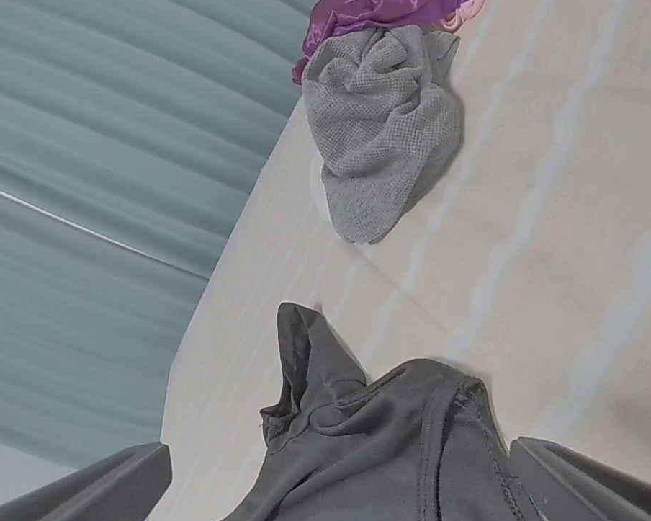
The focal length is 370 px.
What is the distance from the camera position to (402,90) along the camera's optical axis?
284 mm

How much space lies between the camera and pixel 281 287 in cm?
53.0

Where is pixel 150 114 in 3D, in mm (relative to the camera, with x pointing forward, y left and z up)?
(1336, 687, 571)

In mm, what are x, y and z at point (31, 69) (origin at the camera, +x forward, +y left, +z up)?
(1135, 1157, 750)

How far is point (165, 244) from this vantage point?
155.6cm

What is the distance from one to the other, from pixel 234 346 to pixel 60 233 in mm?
1290

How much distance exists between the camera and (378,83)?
0.284 m

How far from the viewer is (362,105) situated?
0.299 meters

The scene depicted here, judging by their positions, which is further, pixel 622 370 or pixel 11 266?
pixel 11 266

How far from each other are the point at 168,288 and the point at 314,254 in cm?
137.9

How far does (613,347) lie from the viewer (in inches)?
5.04

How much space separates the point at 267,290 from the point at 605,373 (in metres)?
0.505

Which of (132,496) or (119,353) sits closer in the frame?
(132,496)

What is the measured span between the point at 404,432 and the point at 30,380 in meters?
2.262

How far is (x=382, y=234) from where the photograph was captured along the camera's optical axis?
33.0 cm

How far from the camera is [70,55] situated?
3.811 feet

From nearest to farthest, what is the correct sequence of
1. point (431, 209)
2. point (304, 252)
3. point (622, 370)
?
point (622, 370), point (431, 209), point (304, 252)

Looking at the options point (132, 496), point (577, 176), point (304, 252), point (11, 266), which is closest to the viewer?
point (132, 496)

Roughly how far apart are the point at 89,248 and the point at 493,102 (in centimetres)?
168.8

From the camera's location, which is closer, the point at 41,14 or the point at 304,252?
the point at 304,252

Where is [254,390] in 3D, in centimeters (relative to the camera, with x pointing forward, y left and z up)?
(46.9, 9.3, -16.9)

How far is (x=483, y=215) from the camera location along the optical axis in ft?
0.745
